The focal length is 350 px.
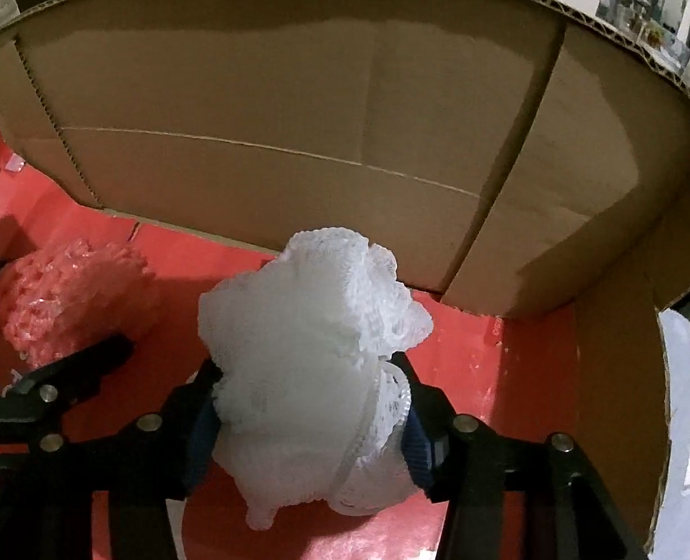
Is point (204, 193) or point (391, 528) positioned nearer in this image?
point (391, 528)

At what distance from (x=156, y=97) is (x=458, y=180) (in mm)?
114

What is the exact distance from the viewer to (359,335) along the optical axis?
0.292 ft

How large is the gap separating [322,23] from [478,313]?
147 mm

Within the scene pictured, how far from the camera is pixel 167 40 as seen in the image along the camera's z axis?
0.268ft

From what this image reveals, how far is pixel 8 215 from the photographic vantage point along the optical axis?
0.138 m

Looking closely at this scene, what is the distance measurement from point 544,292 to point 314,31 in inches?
5.58

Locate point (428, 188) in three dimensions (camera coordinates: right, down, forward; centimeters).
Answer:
(3.0, -3.2, 11.6)

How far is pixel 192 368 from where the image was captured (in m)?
0.141

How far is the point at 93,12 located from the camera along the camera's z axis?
0.227 ft

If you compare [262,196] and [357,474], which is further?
[262,196]

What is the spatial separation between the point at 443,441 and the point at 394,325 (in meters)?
0.039

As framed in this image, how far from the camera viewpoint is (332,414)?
8.3 cm

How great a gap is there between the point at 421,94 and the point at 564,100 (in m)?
0.043

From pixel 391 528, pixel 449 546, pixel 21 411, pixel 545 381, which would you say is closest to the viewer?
pixel 449 546

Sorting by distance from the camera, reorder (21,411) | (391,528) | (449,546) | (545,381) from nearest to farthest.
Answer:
(449,546) → (21,411) → (391,528) → (545,381)

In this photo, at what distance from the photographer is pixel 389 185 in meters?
0.119

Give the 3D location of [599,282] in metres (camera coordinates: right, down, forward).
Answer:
(0.116, 0.002, 0.126)

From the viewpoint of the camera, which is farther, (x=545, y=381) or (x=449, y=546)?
(x=545, y=381)

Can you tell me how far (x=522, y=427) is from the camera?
135mm

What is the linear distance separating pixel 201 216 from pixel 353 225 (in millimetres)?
81

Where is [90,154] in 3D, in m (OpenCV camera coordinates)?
(-0.132, -0.066, 0.137)

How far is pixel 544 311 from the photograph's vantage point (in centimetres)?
15.5
